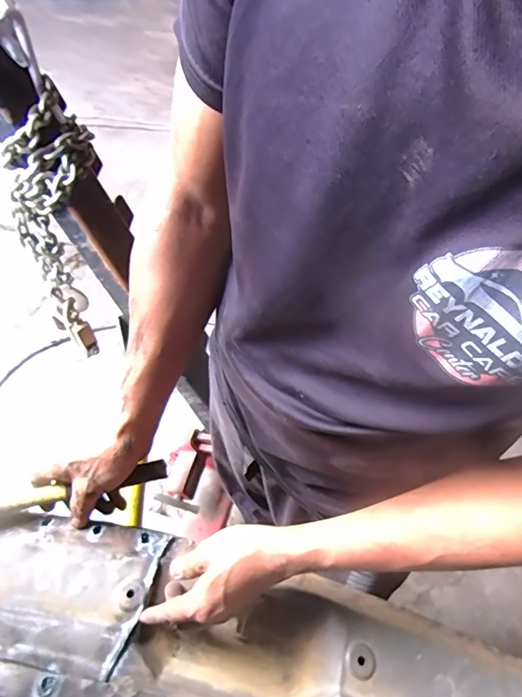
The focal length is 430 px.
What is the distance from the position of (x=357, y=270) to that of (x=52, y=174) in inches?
28.79

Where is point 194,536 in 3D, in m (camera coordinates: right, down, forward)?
(-0.157, 0.446, 1.004)

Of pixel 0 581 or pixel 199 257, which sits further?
pixel 0 581

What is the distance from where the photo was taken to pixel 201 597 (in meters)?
0.38

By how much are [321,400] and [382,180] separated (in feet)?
0.54

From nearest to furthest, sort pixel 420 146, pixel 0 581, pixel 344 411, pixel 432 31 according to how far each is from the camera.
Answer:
pixel 432 31 < pixel 420 146 < pixel 344 411 < pixel 0 581

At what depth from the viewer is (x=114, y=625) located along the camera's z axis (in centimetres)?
42.2

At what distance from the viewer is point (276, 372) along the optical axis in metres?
0.33

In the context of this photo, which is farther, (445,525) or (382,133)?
(445,525)

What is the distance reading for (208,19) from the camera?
25.2 centimetres

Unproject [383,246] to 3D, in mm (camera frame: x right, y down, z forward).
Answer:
(65, -54, 227)

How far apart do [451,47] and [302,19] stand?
7.0 centimetres

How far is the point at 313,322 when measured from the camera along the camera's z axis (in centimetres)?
28.0

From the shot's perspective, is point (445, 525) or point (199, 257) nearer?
point (445, 525)

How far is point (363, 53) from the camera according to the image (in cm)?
18.0

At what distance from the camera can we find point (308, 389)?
0.32 m

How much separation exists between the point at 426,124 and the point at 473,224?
0.05m

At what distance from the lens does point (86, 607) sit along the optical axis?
1.417 ft

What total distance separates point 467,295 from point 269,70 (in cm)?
14.6

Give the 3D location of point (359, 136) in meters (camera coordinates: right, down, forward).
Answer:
(0.045, -0.096, 0.196)

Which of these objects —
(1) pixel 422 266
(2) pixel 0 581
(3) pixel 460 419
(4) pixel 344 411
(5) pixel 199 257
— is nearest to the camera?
(1) pixel 422 266

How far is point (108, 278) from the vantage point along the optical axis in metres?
0.90

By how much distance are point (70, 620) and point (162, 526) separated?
0.69 m
